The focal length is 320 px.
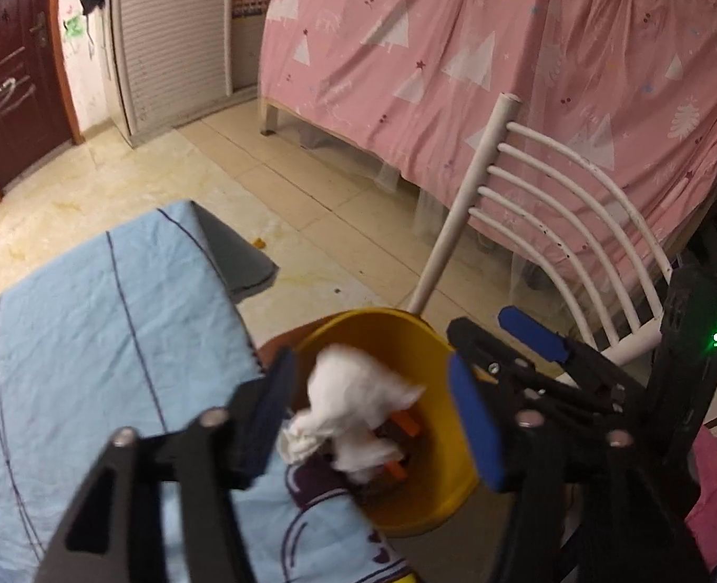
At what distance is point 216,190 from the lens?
1373 millimetres

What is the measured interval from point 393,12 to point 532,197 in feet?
2.866

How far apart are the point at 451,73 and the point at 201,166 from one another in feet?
4.208

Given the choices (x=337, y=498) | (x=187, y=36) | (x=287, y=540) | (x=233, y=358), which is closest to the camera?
(x=287, y=540)

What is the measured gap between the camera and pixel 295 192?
1.422m

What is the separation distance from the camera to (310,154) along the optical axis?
1613mm

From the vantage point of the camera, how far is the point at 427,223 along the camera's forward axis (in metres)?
1.284

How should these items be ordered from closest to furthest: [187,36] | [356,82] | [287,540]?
[287,540] → [356,82] → [187,36]

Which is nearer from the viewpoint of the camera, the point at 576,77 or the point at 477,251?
the point at 576,77

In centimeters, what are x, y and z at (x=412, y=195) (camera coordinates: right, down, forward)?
(26.2, -46.6, 152.2)

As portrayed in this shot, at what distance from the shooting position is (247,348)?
0.201 metres

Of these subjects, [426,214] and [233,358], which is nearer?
[233,358]

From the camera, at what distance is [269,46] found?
4.065 ft

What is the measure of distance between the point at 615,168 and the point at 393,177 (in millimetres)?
872

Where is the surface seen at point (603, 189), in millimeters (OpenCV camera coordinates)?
(807, -331, 803)

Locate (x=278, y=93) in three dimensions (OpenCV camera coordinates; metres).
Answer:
(-0.423, -1.007, 1.408)

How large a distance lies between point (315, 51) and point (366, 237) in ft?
2.908

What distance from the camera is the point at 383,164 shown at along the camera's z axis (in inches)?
49.18

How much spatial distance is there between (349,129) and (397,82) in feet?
1.010

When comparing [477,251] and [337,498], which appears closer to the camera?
[337,498]

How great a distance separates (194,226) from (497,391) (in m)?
0.258

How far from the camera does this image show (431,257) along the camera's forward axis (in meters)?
0.536

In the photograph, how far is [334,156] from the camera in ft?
5.206
